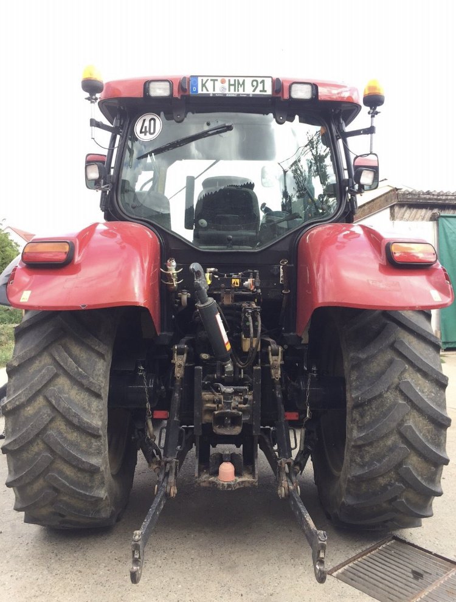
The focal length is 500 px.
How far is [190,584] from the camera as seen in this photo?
221 cm

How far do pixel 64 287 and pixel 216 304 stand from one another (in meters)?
0.69

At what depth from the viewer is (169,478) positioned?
2355 mm

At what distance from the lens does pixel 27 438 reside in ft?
7.32

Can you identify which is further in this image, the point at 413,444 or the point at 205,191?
the point at 205,191

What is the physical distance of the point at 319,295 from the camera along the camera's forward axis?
231cm

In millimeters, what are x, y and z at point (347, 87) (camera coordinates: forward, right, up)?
(3000, 721, 1289)

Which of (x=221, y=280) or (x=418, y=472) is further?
(x=221, y=280)

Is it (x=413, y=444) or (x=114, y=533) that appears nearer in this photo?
(x=413, y=444)

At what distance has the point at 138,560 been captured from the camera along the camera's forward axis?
5.84 ft

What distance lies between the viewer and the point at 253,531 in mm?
2732

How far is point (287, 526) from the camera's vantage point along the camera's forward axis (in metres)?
2.79

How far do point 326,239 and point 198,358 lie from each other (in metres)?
1.01

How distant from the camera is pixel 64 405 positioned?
223cm

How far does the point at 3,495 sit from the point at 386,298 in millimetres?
2729

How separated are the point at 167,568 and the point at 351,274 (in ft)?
5.31

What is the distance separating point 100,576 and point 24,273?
1434 millimetres

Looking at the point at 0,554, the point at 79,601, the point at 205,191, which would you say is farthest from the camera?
the point at 205,191

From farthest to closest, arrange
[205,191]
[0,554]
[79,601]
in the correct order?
[205,191] > [0,554] > [79,601]

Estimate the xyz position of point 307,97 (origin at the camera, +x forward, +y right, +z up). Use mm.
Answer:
(2895, 462, 1184)

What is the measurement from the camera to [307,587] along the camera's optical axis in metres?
2.19

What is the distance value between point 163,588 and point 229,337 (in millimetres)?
1288

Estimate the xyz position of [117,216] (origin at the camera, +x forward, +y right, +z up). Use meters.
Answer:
(3.04, -0.68, 0.52)
